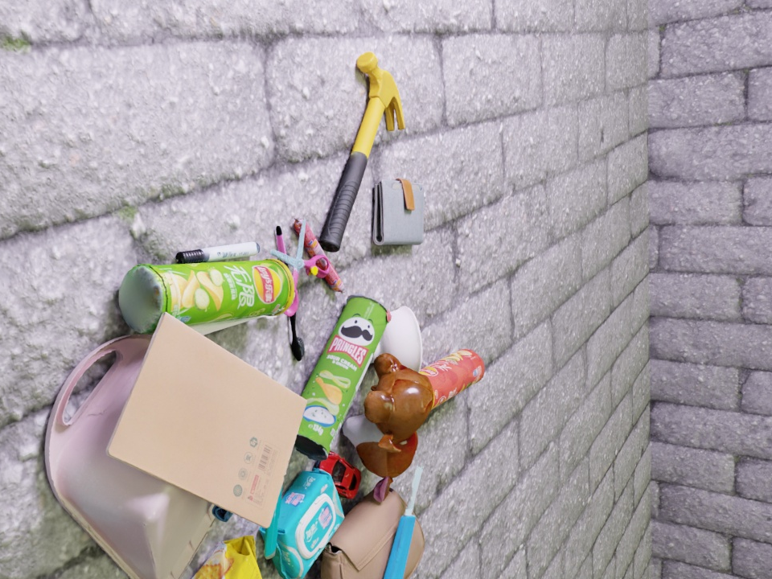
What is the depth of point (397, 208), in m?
1.161
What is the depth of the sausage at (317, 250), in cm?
102.5
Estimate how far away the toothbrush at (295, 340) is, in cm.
98.3
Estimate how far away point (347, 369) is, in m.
0.995
